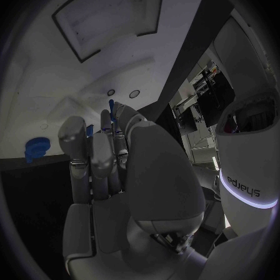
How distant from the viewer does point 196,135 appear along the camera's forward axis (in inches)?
138.29

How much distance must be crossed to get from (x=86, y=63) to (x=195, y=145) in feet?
15.13

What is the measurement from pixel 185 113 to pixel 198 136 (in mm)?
2708

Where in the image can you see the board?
(57, 73)

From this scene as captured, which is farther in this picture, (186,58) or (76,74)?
(186,58)

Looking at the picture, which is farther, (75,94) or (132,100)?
(132,100)

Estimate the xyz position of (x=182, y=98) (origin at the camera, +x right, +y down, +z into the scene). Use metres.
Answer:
(0.715, -0.552, 1.241)

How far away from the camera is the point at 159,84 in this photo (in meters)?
0.18

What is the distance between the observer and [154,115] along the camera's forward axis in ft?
1.47

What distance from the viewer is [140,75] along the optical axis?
0.12 m

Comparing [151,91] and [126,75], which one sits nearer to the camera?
[126,75]

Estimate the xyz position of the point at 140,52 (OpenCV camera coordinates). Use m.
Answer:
(0.002, -0.087, 0.083)

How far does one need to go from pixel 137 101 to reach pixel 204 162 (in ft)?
14.72

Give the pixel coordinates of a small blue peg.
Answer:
(111, 109)

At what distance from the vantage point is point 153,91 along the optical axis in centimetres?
19.6

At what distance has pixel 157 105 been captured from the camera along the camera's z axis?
1.073 feet

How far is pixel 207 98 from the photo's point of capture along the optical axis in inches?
33.50

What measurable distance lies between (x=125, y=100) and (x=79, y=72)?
0.348 feet

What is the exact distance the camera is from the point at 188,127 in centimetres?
144.8
